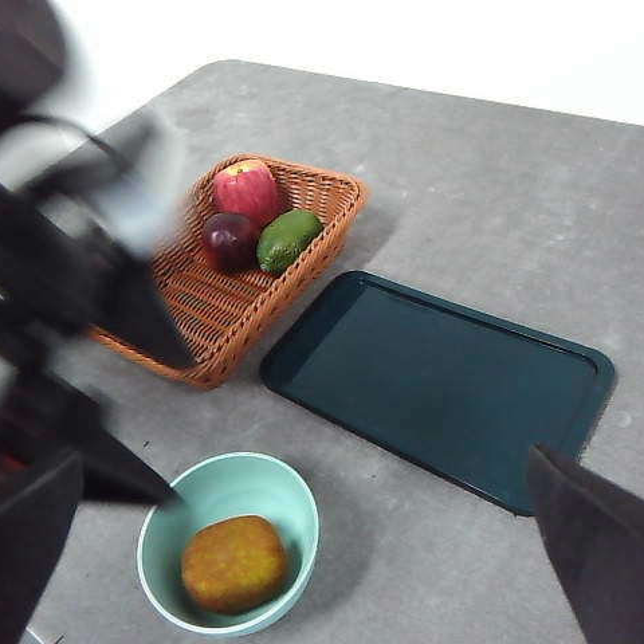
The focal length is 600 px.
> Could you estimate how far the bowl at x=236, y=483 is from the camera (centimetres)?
roughly 44.9 centimetres
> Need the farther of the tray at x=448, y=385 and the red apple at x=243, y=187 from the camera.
the red apple
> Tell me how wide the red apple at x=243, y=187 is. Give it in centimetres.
roughly 6.6 centimetres
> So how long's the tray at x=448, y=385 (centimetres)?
roughly 26.6 centimetres
